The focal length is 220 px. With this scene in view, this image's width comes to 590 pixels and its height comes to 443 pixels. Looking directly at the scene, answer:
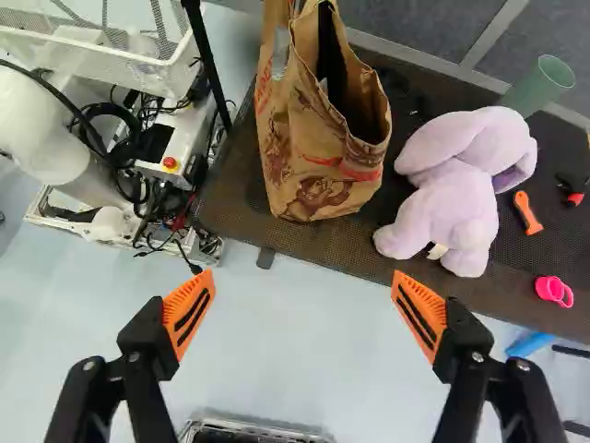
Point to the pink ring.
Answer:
[553, 291]

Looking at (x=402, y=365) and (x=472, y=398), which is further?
(x=402, y=365)

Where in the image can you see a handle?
(272, 41)

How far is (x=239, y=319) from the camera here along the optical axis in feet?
3.219

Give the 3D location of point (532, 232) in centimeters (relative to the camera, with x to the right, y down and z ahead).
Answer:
(53.7, 0.0, 50.3)

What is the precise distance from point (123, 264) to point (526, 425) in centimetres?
127.7

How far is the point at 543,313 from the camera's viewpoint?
1.522 ft

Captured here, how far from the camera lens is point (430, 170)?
40.2 centimetres

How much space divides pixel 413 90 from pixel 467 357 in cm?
69.6

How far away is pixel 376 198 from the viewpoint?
0.493 m

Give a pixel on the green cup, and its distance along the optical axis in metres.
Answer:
(539, 85), 0.447 metres

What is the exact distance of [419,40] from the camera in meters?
0.586

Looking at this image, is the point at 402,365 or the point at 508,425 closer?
the point at 508,425

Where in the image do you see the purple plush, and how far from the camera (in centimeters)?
(461, 204), 35.4 centimeters

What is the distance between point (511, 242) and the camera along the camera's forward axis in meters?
0.506

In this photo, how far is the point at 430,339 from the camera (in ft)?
0.415

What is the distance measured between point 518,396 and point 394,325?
110.2 cm

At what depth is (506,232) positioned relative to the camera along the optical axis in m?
0.513

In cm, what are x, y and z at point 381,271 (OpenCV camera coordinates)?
(16.3, 8.4, 45.9)

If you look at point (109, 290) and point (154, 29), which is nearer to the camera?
point (154, 29)

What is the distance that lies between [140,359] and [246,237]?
348 mm
